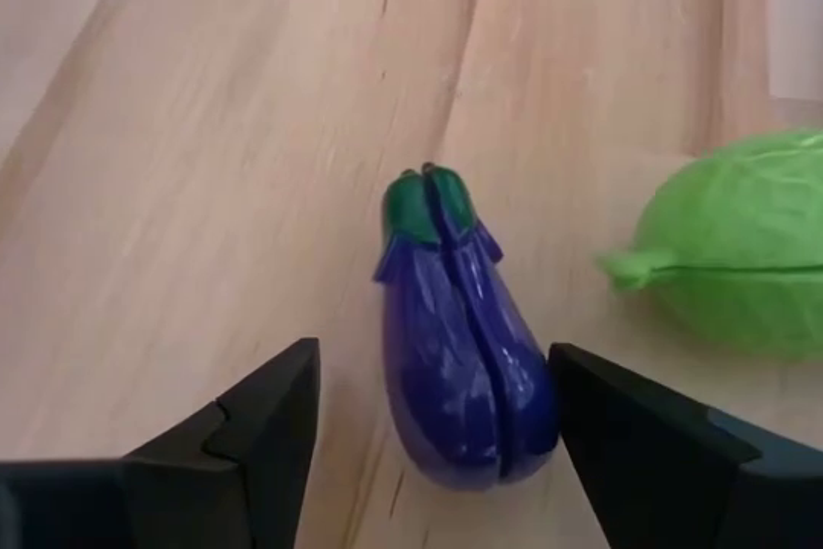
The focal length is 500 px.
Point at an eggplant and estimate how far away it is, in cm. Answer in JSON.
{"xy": [464, 359], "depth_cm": 9.5}
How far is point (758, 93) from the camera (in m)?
0.15
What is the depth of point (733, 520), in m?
0.06
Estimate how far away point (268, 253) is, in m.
0.14
